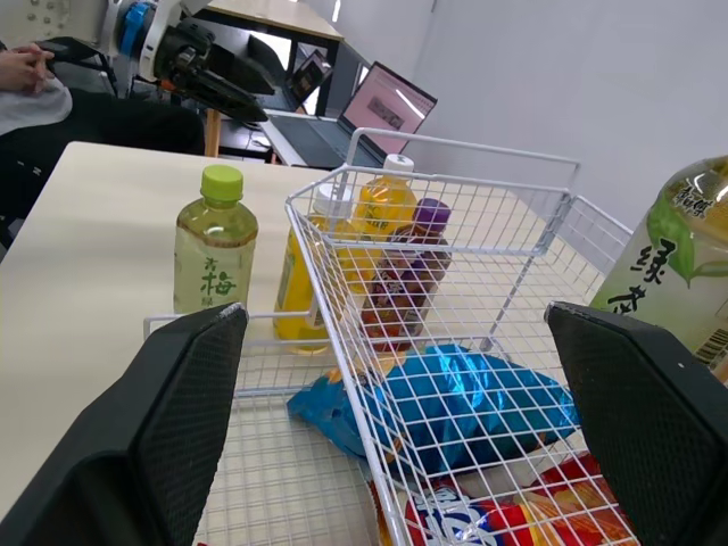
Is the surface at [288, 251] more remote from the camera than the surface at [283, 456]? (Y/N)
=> Y.
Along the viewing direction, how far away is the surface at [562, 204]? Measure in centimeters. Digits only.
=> 32.2
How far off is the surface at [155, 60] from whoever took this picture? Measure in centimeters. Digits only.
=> 36.4
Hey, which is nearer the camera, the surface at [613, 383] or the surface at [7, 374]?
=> surface at [613, 383]
